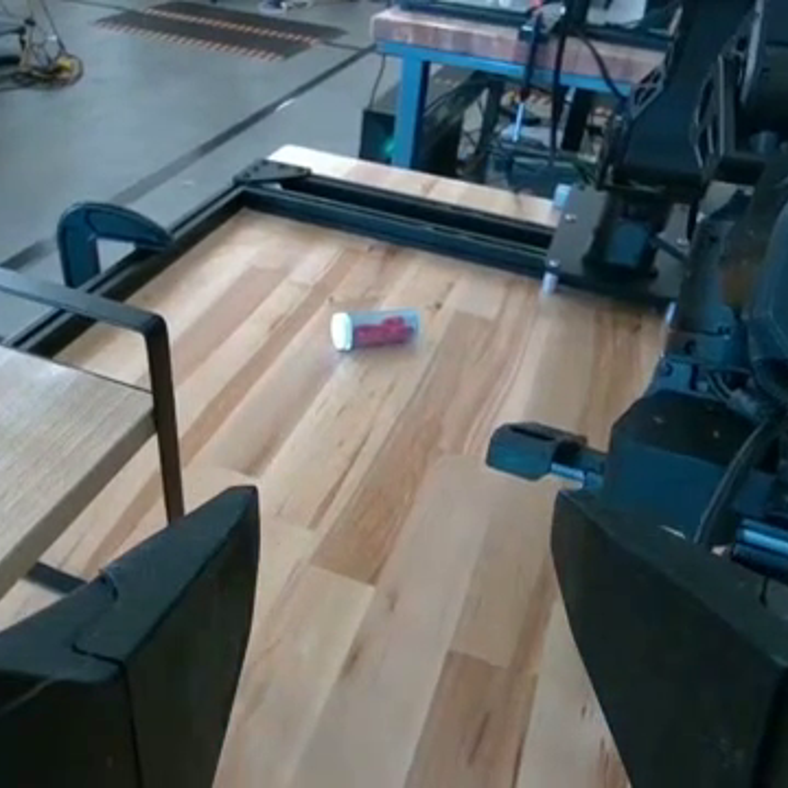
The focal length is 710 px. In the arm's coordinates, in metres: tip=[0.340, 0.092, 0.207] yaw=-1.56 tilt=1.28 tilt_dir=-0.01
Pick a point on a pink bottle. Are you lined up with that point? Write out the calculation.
Pink bottle: pixel (373, 329)
Going straight down, the gripper lands: below the image
Error right in the image ≈ 0.015 m
Error up in the image ≈ 0.380 m
Image right, in the arm's axes = (cos(yaw), sin(yaw)) = (cos(-1.56), sin(-1.56)) = (0.011, -1.000)
Image up, in the arm's axes = (-sin(yaw), cos(yaw)) = (1.000, 0.011)
Move = error right × image right + error up × image up = 0.015 × (0.011, -1.000) + 0.380 × (1.000, 0.011) = (0.380, -0.011) m
Goal = tip + move = (0.340, 0.092) + (0.380, -0.011) = (0.720, 0.081) m
Distance to move = √(0.380² + (-0.011)²) = 0.380 m
Lined up (within 0.02 m)? 0.380 ≥ 0.02, so no
